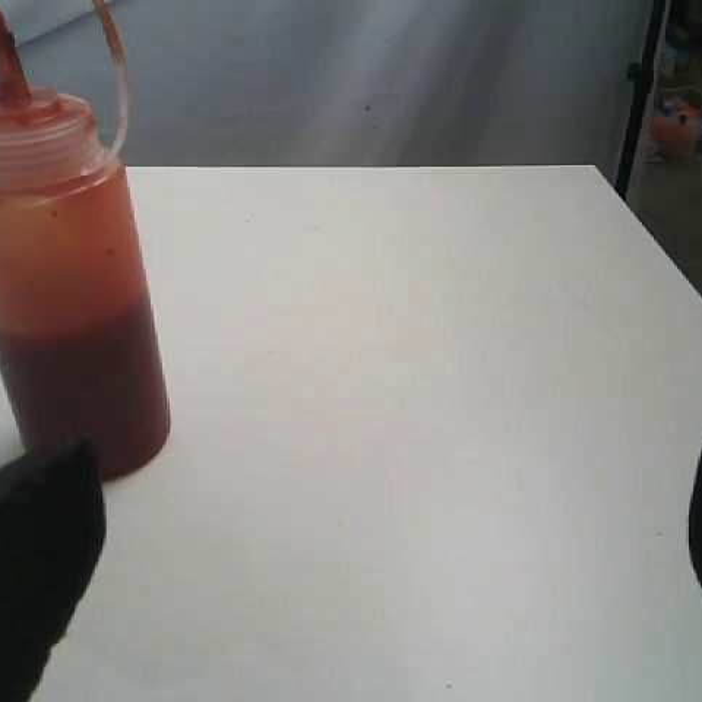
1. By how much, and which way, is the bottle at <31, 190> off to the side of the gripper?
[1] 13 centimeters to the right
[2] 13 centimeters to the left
2
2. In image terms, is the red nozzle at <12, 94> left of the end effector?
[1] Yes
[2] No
1
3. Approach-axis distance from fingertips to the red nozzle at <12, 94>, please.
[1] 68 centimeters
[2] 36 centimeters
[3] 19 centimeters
3
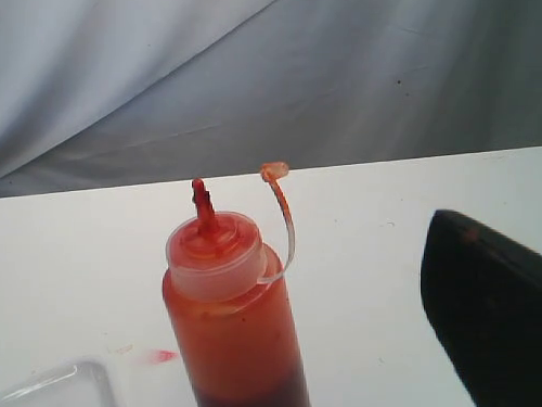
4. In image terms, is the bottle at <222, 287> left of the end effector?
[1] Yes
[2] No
2
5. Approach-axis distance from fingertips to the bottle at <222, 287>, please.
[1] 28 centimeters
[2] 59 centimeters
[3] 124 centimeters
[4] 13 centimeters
4
